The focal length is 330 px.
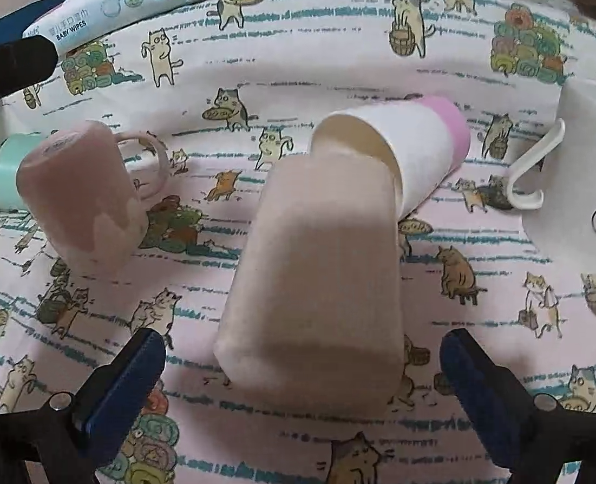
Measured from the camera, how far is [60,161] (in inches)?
6.55

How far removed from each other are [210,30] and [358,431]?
278mm

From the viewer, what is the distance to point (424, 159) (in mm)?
182

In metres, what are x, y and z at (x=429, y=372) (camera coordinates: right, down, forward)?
(0.063, 0.063, 0.143)

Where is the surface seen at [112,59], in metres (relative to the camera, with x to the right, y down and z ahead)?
(-0.173, -0.167, 0.239)

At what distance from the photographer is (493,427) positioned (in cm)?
6.4

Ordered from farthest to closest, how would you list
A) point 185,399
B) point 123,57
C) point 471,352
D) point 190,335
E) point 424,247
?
1. point 123,57
2. point 424,247
3. point 190,335
4. point 185,399
5. point 471,352

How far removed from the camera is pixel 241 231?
23.1 cm

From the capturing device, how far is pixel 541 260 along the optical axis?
178mm

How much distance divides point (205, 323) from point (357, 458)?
108mm

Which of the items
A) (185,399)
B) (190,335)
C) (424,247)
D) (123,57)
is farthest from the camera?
(123,57)

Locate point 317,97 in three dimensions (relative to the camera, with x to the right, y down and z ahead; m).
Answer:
(0.015, -0.116, 0.248)

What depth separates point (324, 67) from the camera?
223 millimetres

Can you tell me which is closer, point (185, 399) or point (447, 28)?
point (185, 399)

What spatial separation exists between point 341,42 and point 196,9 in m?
0.121

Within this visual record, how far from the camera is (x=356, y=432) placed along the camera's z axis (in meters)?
0.127

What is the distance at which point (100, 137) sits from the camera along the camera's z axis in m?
0.185

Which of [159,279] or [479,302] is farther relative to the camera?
[159,279]

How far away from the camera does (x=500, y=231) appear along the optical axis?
0.202 metres

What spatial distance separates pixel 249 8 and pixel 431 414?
28.3 cm

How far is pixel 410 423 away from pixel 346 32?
244 mm

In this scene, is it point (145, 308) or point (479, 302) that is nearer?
point (479, 302)

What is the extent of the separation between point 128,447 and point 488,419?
0.155 m
